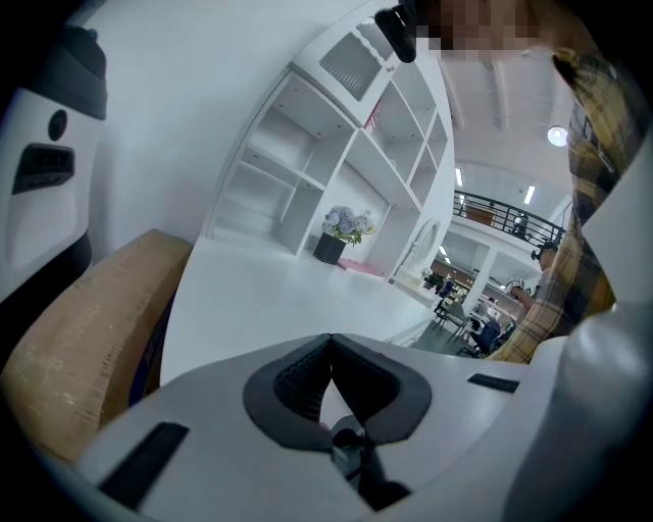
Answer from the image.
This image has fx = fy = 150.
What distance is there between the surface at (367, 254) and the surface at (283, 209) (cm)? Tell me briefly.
The surface at (367, 254) and the surface at (283, 209) sit about 68.1 cm from each other.
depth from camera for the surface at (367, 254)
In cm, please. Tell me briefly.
The surface at (367, 254) lies at roughly 108.3 cm from the camera.
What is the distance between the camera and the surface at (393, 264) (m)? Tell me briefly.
The range from the camera to the surface at (393, 264) is 0.956 m.
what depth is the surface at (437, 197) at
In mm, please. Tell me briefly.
Seen from the camera, the surface at (437, 197) lies at a depth of 1455 mm.
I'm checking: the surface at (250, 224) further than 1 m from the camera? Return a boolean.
false
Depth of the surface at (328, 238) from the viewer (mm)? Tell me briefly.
From the lens, the surface at (328, 238) is about 660 mm away.
